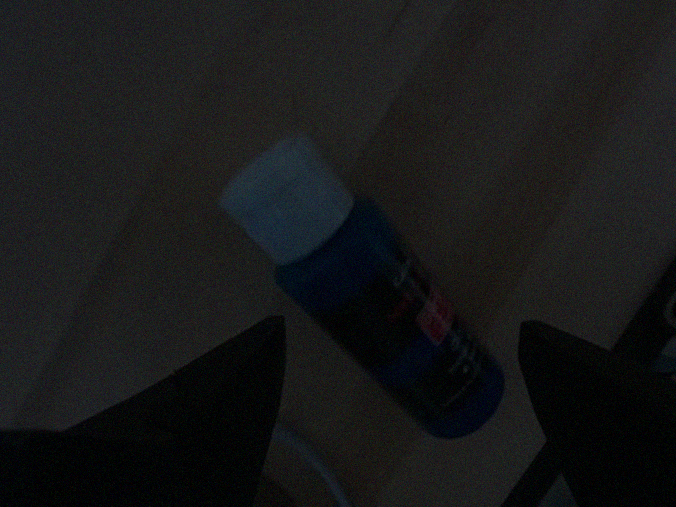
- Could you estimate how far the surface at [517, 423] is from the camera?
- About 18.8 cm.
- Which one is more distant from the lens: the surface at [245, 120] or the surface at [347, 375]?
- The surface at [347, 375].
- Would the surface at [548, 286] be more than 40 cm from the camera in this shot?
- No.
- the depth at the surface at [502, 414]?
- About 18.5 cm.
